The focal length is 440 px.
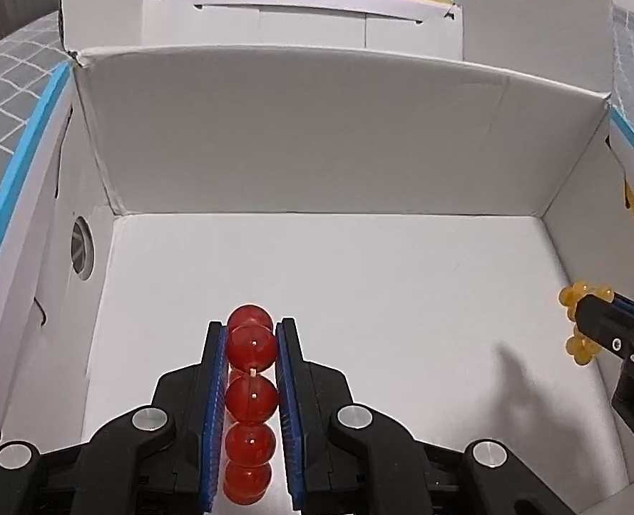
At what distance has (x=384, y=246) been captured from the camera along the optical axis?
285mm

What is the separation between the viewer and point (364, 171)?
0.869 feet

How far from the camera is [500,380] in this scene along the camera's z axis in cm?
24.0

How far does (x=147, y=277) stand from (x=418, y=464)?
21.4 centimetres

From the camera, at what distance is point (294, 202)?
280 millimetres

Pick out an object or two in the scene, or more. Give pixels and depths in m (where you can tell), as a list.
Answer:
- open white cardboard box (324, 135): 0.238 m
- red bead bracelet (251, 403)
- yellow bead bracelet (579, 296)

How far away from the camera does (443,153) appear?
0.855 feet

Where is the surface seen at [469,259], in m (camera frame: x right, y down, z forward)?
(0.106, 0.002, 0.290)

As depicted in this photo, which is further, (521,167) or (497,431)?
(521,167)

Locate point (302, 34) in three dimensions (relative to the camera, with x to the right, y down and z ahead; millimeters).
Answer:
(-9, -220, 396)

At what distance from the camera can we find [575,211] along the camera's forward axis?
11.22 inches

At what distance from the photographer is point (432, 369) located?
0.24m

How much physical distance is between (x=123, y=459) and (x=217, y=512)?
146mm

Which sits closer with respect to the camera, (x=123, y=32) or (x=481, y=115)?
(x=481, y=115)

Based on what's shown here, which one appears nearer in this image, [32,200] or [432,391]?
[32,200]

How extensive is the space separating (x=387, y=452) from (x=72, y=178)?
19.0 centimetres

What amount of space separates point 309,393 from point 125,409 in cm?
15.5

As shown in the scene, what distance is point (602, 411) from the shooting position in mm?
234
